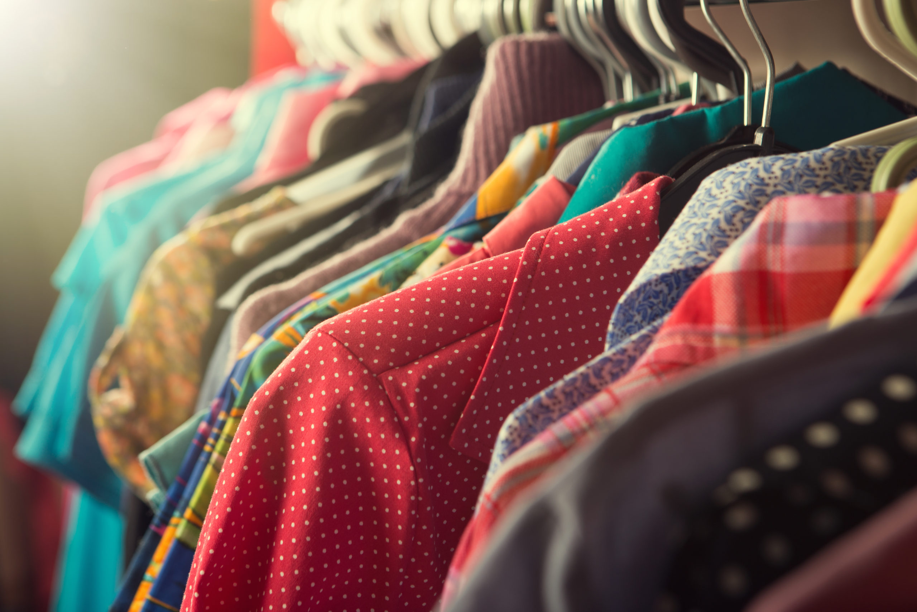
What is the distance between the camera and the turquoise shirt near x=116, y=280?
0.978 m.

What's the camera's distance to the spot at pixel x=266, y=231?
0.862 m.

How far is the green shirt near x=683, y=134 from me, looking through this camera?
0.647 m.

